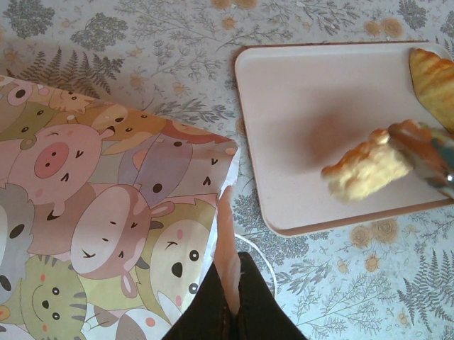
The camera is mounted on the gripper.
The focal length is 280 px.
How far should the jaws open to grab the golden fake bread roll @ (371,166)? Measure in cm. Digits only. 5.7
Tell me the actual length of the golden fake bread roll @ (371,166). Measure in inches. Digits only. 3.4
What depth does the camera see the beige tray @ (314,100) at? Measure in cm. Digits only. 40.9
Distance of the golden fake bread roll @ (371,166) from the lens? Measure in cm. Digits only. 31.7
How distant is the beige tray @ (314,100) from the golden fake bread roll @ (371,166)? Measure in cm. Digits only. 13.9
